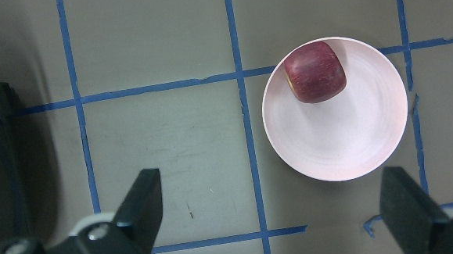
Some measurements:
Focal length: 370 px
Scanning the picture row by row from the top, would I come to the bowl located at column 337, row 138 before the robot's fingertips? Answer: Yes.
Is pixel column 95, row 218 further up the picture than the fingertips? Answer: No.
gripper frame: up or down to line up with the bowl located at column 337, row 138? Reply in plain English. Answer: For pointing at the bowl located at column 337, row 138, the required vertical shift in the gripper frame is down.
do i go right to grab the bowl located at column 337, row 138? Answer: Yes
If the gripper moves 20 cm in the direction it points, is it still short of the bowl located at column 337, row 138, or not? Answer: Yes
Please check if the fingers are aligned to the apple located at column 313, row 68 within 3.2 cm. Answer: No
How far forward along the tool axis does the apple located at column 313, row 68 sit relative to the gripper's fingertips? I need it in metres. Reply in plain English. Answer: The fingertips would draw level with the apple located at column 313, row 68 after a forward move of 0.291 m.
